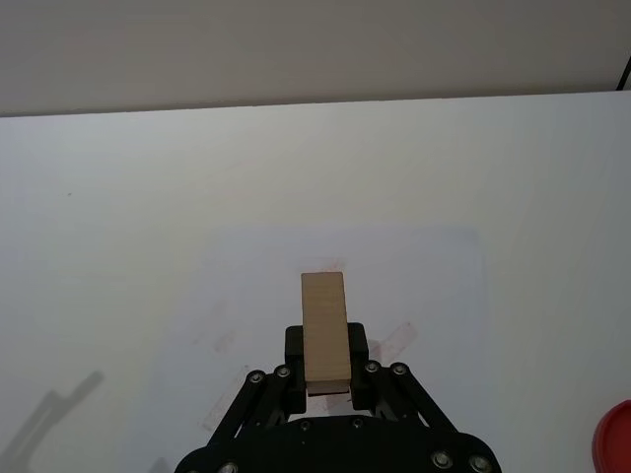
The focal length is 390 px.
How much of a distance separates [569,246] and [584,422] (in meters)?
0.111

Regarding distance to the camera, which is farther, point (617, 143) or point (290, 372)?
point (617, 143)

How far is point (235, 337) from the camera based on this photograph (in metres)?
0.267

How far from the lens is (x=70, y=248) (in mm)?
361

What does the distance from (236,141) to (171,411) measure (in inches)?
10.44

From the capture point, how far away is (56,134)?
499mm

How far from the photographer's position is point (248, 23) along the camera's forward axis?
0.361m

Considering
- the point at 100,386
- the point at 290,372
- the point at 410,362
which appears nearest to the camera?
the point at 290,372

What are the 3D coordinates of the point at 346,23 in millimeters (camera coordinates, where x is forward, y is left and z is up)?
(338, -29, 188)

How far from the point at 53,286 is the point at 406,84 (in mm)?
371

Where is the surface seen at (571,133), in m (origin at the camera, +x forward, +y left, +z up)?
(0.314, -0.210, 0.084)

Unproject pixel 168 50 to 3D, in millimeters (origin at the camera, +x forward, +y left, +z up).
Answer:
(407, 154, 197)

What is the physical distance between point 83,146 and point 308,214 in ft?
1.067

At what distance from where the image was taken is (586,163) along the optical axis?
0.964 feet

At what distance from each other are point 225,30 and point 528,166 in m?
0.301

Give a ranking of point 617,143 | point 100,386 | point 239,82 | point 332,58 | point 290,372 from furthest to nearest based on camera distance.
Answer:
point 239,82, point 332,58, point 617,143, point 100,386, point 290,372

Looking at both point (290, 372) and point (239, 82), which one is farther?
point (239, 82)

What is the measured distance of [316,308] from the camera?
164 mm

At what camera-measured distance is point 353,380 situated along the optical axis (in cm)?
15.4

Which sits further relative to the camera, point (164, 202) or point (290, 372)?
point (164, 202)

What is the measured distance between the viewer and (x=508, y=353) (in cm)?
22.8

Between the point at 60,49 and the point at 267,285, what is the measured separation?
39.3 centimetres

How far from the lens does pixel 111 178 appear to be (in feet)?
1.362
